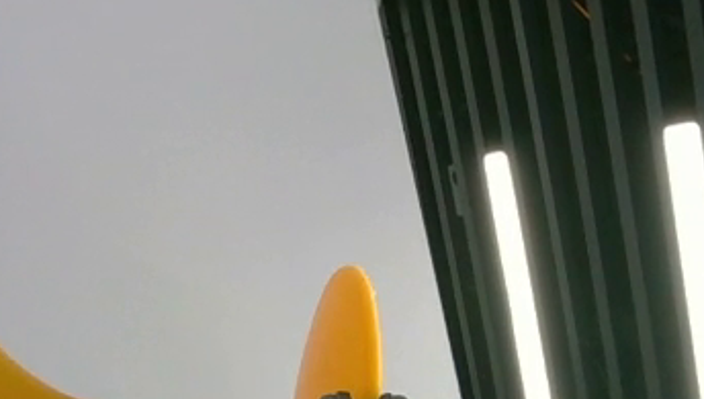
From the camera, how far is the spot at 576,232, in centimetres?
242.1 centimetres.
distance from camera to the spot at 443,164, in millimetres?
2954 millimetres.
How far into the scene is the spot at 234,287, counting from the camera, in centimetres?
79.4 centimetres.
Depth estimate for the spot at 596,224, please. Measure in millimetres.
2327 millimetres.
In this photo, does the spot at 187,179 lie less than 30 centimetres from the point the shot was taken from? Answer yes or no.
No.
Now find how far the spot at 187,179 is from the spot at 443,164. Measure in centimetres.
221.8 centimetres.
